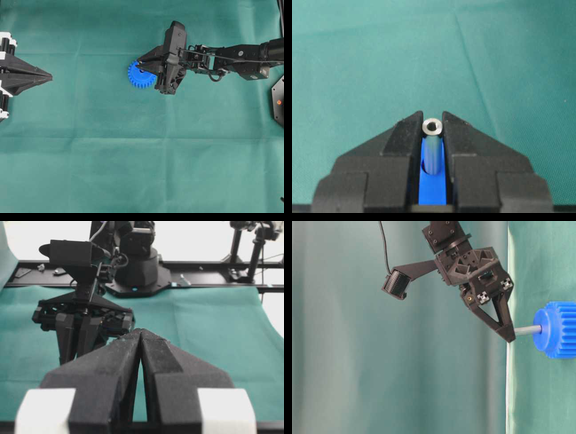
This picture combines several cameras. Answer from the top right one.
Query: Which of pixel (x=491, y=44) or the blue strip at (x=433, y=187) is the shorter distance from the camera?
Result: the blue strip at (x=433, y=187)
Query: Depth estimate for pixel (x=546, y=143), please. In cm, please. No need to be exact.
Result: 25 centimetres
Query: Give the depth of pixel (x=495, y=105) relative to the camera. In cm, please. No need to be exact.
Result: 27 centimetres
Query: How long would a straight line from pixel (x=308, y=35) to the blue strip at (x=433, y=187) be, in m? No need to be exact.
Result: 0.23 metres
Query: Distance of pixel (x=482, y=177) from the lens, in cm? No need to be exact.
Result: 8 centimetres
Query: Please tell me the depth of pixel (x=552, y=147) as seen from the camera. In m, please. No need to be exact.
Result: 0.25 metres
